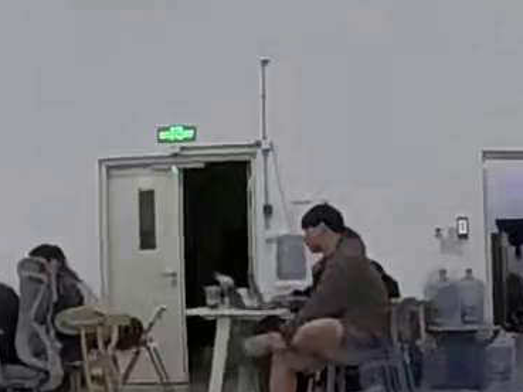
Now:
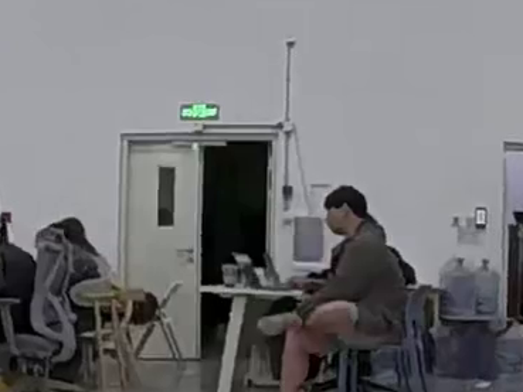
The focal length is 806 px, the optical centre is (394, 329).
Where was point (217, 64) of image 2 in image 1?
[192, 83]
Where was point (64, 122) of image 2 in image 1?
[41, 148]
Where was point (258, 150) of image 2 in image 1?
[237, 170]
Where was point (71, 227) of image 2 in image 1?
[52, 254]
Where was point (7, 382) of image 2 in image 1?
out of view
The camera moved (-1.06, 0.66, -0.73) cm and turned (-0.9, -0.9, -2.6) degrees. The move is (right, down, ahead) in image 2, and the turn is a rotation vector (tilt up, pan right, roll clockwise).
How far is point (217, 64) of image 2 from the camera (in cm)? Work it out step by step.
Same point in image 1: (192, 83)
Lens distortion: too large to triangulate
Estimated depth: about 695.2 cm
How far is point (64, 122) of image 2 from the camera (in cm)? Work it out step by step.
Same point in image 1: (41, 148)
Lens distortion: too large to triangulate
Estimated depth: about 683.4 cm
